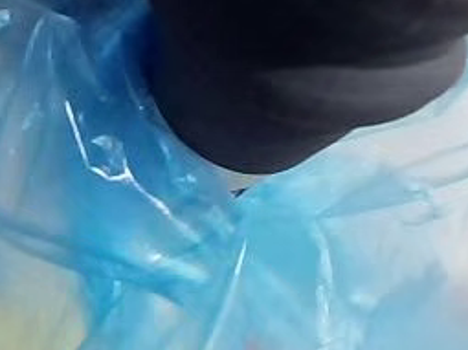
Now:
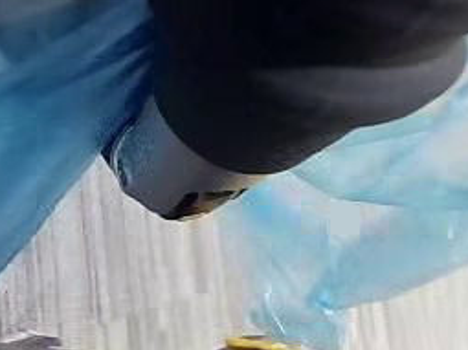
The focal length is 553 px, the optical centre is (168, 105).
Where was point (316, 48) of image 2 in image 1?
on the gripper
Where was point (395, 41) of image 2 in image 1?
on the gripper
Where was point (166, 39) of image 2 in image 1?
on the gripper
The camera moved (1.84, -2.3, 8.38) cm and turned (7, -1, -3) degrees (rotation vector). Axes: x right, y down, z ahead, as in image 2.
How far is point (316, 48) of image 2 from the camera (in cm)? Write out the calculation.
Same point in image 1: it moves with the camera, so can't triangulate
Depth ≈ 7.2 cm
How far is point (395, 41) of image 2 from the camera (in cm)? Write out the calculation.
Same point in image 1: it moves with the camera, so can't triangulate
Depth ≈ 6.9 cm
